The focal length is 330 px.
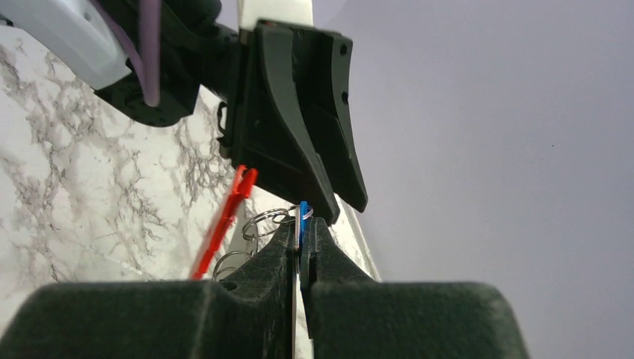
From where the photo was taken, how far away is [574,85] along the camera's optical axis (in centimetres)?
56.0

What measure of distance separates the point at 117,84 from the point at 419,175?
66.4 centimetres

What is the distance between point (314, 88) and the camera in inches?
9.25

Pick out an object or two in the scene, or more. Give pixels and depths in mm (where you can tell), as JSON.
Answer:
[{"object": "red keyring", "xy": [220, 224]}, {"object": "blue-headed key", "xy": [303, 213], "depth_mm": 141}]

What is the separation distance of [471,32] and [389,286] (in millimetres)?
772

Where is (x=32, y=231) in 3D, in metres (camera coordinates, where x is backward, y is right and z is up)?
(-0.456, -0.408, -0.071)

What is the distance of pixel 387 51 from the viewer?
806 millimetres

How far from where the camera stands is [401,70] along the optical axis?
78.6 centimetres

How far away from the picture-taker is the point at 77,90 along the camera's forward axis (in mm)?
571

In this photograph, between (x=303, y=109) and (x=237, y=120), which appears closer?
(x=237, y=120)

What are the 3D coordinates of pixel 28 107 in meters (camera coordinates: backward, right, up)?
(-0.514, -0.466, 0.119)

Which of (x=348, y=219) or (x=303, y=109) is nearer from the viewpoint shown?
(x=303, y=109)

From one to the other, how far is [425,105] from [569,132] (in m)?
0.286

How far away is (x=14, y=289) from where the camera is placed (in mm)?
421

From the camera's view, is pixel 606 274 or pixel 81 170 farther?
pixel 606 274

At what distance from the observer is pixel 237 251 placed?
644 millimetres

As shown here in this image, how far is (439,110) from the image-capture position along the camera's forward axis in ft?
2.405

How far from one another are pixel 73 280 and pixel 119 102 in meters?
0.328
